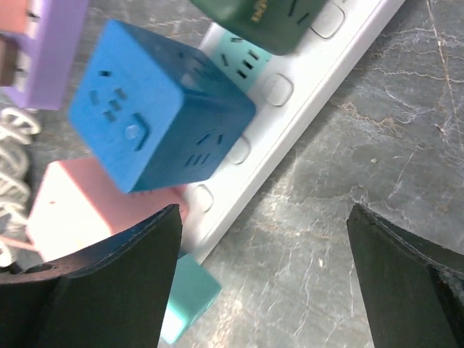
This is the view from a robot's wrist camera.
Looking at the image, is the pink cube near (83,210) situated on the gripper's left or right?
Left.
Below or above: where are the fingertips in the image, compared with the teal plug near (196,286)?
Above.
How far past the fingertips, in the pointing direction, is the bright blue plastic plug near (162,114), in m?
0.020 metres.
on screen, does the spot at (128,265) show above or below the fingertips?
Below.
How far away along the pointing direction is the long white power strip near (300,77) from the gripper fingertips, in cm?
6.1 centimetres.
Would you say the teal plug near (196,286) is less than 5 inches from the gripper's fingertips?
Yes.
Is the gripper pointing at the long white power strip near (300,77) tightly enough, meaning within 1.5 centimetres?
No.
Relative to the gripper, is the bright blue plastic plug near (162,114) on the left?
Yes.
